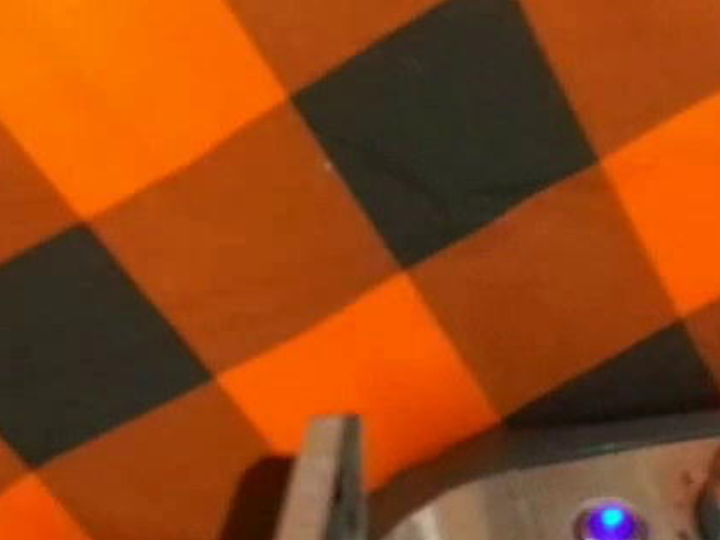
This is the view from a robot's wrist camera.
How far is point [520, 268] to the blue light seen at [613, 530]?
0.049 m
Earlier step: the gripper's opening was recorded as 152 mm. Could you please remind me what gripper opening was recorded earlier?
The recorded gripper opening was 152 mm.
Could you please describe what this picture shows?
It shows a close view of an orange, brown and black checkered cloth, with a narrow upright piece at the bottom edge and part of a metallic-looking object with a lit blue light in the lower right corner.
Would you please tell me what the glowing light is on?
The glowing light is on the metallic-looking object in the lower right corner.
